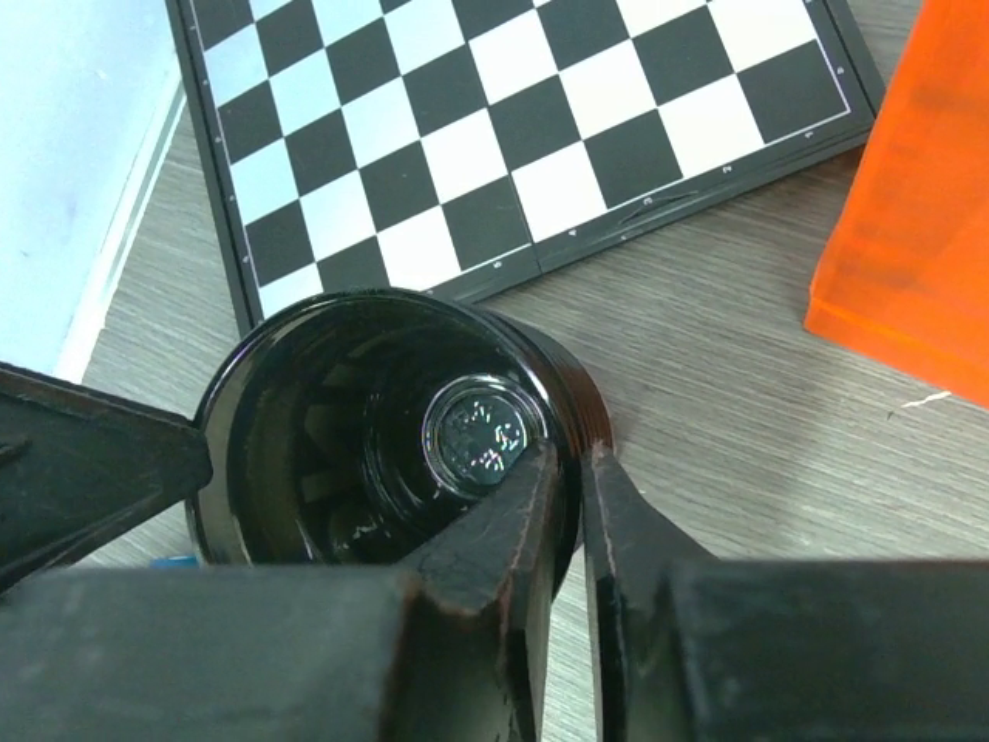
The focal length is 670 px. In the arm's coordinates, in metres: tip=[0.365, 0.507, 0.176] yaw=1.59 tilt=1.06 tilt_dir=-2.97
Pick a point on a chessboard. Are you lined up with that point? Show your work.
Chessboard: pixel (455, 139)
Where the gripper would land if lowered straight down: (567, 460)
Gap right in the picture ≈ -0.091 m
Gap up in the picture ≈ 0.156 m
Picture right, in the arm's axes = (cos(yaw), sin(yaw)) = (cos(1.59), sin(1.59)) = (-0.019, 1.000)
Picture up, in the arm's axes = (-sin(yaw), cos(yaw)) = (-1.000, -0.019)
Move = gap right × picture right + gap up × picture up = -0.091 × (-0.019, 1.000) + 0.156 × (-1.000, -0.019) = (-0.154, -0.094) m
New position = tip + move = (0.365, 0.507) + (-0.154, -0.094) = (0.211, 0.413) m
Length of the move = √((-0.154)² + (-0.094)²) = 0.180 m
Lined up (within 0.02 m)? 0.180 ≥ 0.02, so no
